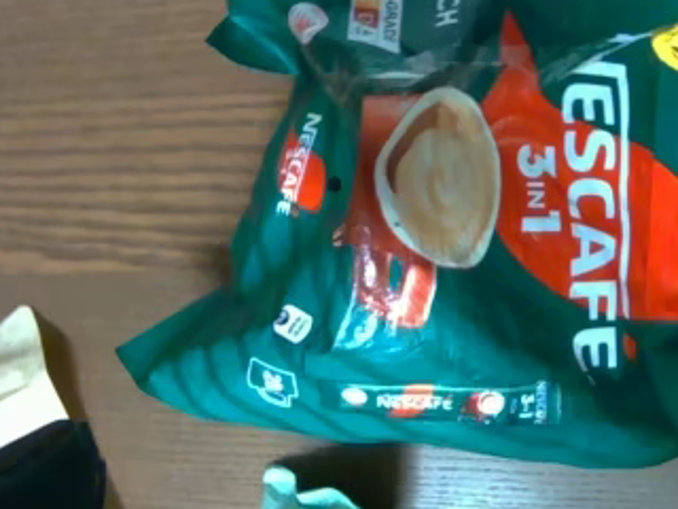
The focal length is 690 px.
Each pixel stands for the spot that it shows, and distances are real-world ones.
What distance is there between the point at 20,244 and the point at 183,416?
116 millimetres

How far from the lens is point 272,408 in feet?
0.767

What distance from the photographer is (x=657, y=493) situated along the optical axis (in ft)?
0.942

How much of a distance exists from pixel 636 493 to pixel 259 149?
229 millimetres

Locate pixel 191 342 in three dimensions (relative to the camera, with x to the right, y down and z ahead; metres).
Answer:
(-0.051, 0.031, 0.255)

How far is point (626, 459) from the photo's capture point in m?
0.227

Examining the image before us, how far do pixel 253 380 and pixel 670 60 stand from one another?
0.196 metres

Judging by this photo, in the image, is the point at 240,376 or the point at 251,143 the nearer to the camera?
the point at 240,376

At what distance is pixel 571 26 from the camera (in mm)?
212

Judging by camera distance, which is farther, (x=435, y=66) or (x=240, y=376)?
(x=240, y=376)

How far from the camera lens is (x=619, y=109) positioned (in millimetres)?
238

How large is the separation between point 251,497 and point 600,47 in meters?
0.246

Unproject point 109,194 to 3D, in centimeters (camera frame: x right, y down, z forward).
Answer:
(-10.8, -2.9, 34.5)

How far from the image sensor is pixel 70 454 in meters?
0.099

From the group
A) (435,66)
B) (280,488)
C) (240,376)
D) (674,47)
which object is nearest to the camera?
(435,66)

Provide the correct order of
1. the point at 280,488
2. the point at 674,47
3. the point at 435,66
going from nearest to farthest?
the point at 435,66 → the point at 674,47 → the point at 280,488

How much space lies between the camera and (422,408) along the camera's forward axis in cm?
21.8

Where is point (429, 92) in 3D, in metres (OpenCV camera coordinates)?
(0.027, -0.047, 0.198)

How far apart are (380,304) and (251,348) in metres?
0.048

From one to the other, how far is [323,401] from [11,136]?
229mm

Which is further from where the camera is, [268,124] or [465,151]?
[268,124]

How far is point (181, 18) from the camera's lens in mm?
337

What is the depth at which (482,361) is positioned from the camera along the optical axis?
0.209 m
